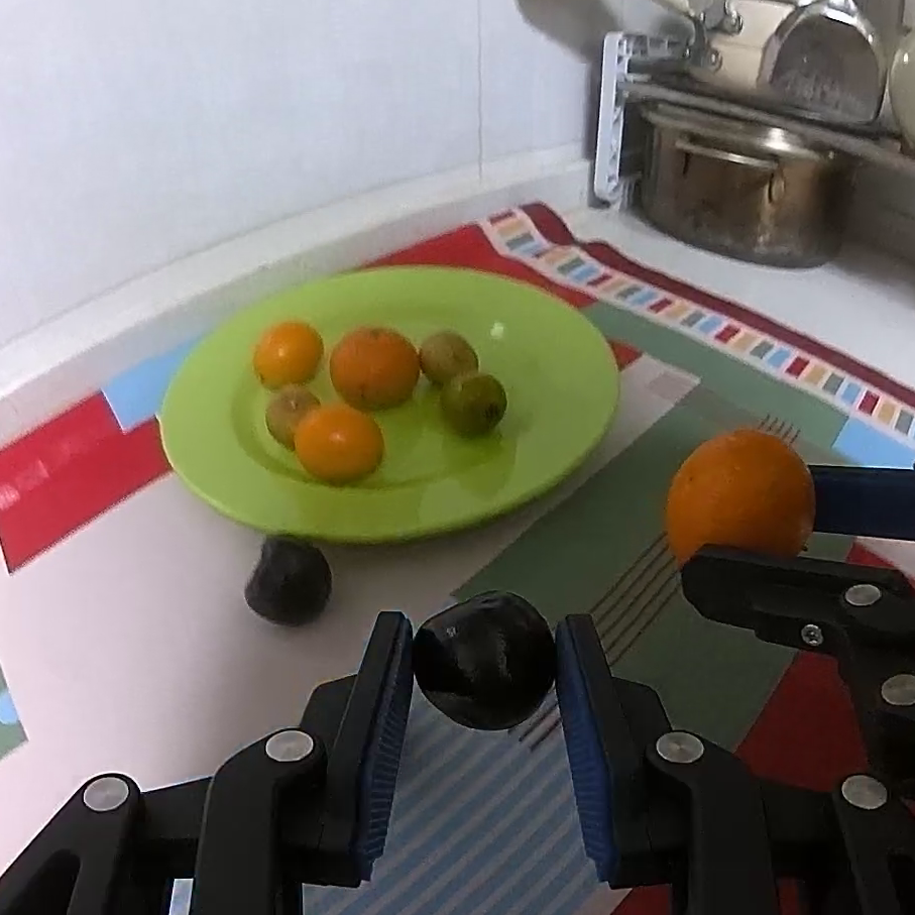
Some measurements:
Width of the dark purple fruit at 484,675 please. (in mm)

In reality, the dark purple fruit at 484,675 is 27 millimeters wide.

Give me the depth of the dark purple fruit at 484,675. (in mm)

The dark purple fruit at 484,675 lies at roughly 110 millimeters from the camera.

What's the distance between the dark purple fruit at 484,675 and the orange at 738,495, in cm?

A straight line from the dark purple fruit at 484,675 to the orange at 738,495 would be 7.3 centimeters long.

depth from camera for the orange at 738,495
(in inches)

The camera sees the orange at 738,495 at a depth of 5.4 inches.

